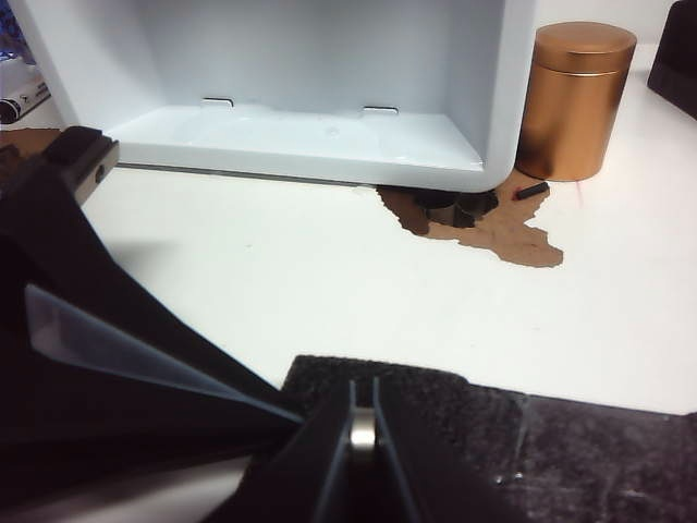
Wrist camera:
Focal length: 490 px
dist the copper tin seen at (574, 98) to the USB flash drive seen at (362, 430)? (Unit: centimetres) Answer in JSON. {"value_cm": 19.5}
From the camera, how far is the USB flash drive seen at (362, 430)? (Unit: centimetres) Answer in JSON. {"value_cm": 9.1}
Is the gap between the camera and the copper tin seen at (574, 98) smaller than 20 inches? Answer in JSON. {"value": true}
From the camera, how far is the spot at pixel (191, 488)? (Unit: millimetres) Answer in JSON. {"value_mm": 146}
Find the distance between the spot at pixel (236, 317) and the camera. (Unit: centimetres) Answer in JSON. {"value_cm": 19.7}
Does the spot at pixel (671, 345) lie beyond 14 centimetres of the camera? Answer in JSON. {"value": true}
